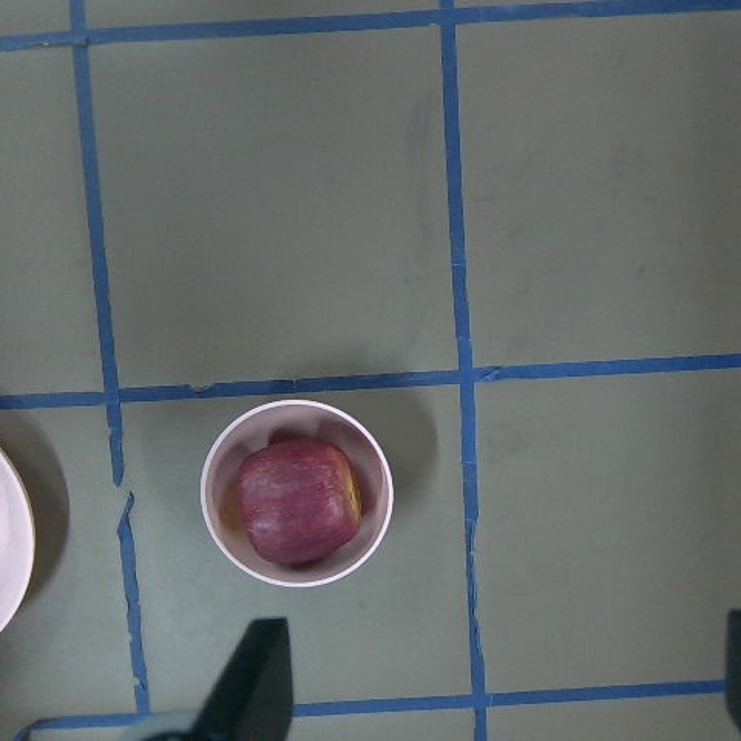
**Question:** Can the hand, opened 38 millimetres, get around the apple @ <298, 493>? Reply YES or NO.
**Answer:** NO.

